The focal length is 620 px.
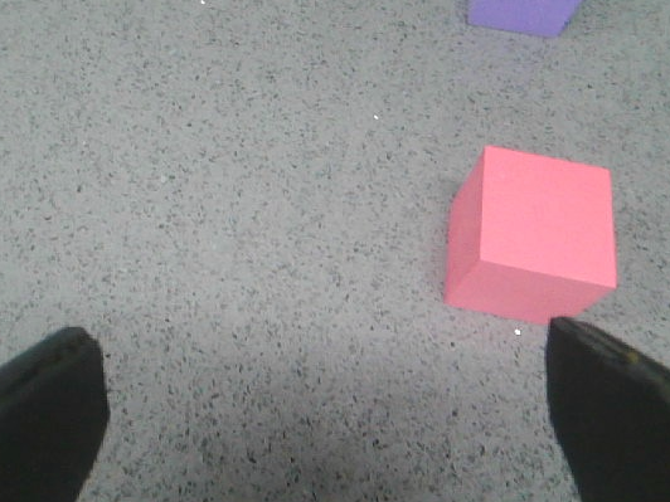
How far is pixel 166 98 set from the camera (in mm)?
355

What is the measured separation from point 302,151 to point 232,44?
0.09m

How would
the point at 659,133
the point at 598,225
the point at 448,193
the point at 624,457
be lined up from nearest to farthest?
the point at 624,457
the point at 598,225
the point at 448,193
the point at 659,133

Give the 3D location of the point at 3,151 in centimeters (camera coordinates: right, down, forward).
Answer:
(-17.9, -5.4, 33.0)

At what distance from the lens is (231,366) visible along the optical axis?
0.30 m

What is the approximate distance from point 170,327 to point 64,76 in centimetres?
16.7

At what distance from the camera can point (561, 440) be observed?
0.313 feet

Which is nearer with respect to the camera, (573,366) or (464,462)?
(573,366)

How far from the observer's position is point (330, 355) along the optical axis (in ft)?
1.00

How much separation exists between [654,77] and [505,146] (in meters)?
0.12

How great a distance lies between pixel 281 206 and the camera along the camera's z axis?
33.5 cm

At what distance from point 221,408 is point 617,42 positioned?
0.34 m

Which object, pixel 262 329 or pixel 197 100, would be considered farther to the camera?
pixel 197 100

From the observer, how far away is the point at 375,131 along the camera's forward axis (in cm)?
36.2

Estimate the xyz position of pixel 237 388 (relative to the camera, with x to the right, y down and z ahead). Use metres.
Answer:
(-0.046, 0.064, 0.293)

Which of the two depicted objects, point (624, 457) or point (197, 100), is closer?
point (624, 457)

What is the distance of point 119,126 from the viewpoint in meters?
0.34

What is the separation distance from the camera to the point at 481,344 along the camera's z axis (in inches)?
12.43

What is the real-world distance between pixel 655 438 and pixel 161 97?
0.33 metres

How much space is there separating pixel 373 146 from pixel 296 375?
140mm

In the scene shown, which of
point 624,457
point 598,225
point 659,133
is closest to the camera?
point 624,457

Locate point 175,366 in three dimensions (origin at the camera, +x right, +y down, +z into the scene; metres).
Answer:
(-0.075, 0.055, 0.294)

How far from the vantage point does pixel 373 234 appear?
334mm
